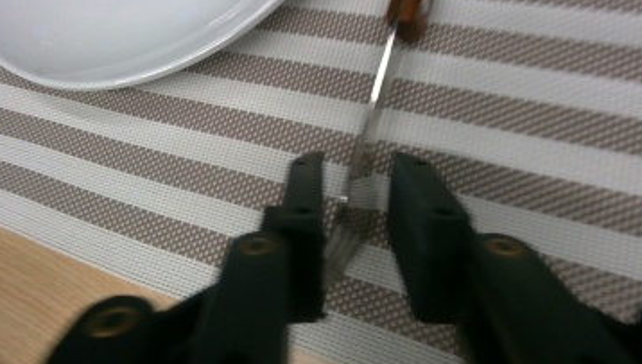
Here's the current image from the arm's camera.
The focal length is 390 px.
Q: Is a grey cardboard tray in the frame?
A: No
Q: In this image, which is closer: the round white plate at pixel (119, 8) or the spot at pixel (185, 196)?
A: spot at pixel (185, 196)
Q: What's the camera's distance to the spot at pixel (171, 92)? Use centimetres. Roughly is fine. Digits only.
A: 16
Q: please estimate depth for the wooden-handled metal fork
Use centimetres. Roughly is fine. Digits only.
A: 13
